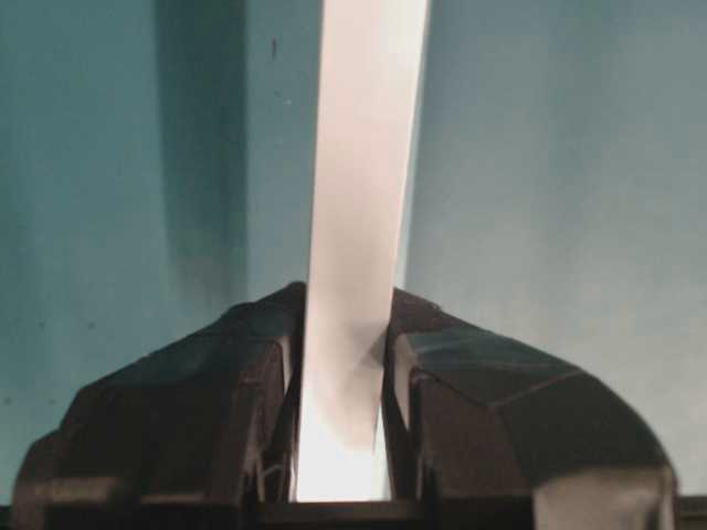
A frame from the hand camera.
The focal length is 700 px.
Q1. Distance of the point at column 159, row 281 from the lens? Use metres.
A1. 0.293 m

Q2. Give me the range from the camera to the point at column 467, row 203. Use metres.
A2. 0.282 m

Q3. distance camera the point at column 413, row 255
Use metres.
A3. 0.291 m

